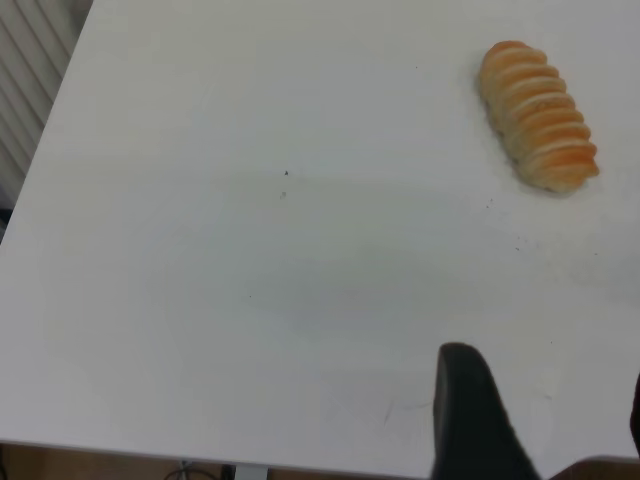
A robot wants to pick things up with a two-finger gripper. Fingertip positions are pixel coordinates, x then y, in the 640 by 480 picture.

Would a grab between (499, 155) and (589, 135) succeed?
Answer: Yes

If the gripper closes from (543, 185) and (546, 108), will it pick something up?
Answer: No

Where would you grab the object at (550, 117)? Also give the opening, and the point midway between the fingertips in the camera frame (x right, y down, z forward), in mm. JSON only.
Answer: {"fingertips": [[465, 89], [568, 90]], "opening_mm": 89, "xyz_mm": [165, -137, 536]}

